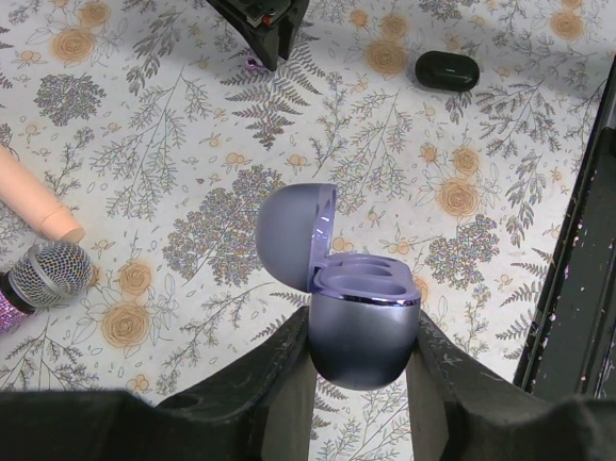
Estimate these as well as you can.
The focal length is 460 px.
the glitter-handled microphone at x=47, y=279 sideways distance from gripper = 24.5 centimeters left.
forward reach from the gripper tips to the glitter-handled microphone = 13.2 centimeters.
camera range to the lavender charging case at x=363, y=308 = 10.6 centimeters.
